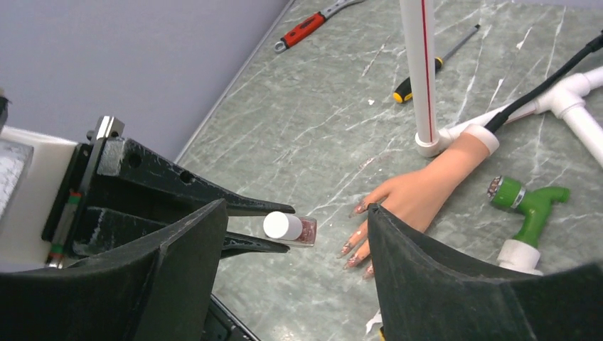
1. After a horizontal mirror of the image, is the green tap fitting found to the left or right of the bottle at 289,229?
Left
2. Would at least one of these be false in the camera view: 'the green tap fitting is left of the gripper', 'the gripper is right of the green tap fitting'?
Yes
